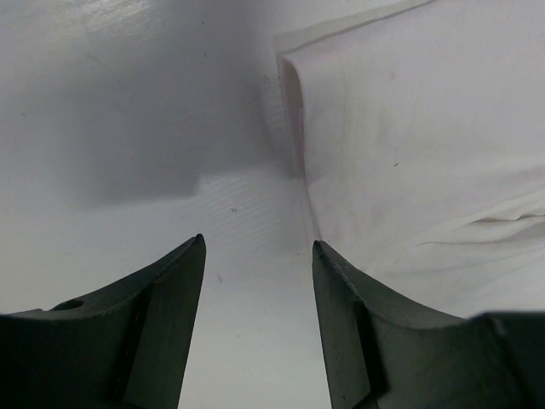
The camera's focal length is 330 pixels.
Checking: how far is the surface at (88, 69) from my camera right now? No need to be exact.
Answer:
0.13 meters
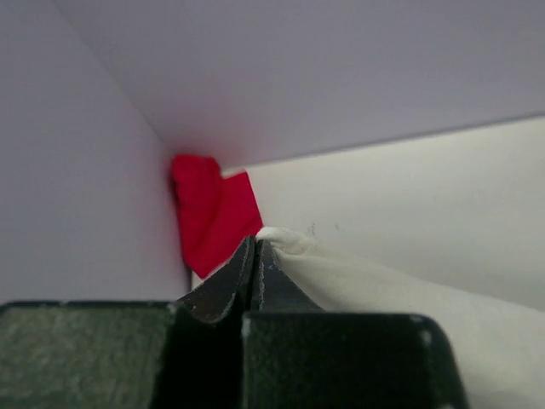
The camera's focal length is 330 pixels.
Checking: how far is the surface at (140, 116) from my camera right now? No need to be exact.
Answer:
0.58 meters
